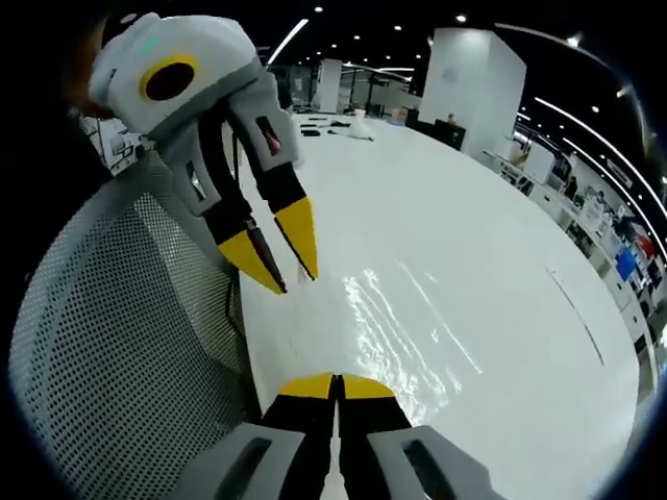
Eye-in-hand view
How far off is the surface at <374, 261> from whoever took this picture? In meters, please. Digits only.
0.271
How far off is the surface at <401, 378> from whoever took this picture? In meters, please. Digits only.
0.170
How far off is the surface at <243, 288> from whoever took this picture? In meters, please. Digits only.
0.221
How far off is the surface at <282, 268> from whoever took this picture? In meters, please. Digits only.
0.247
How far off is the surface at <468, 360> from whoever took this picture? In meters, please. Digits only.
0.183
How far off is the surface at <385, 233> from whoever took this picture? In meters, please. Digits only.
0.317
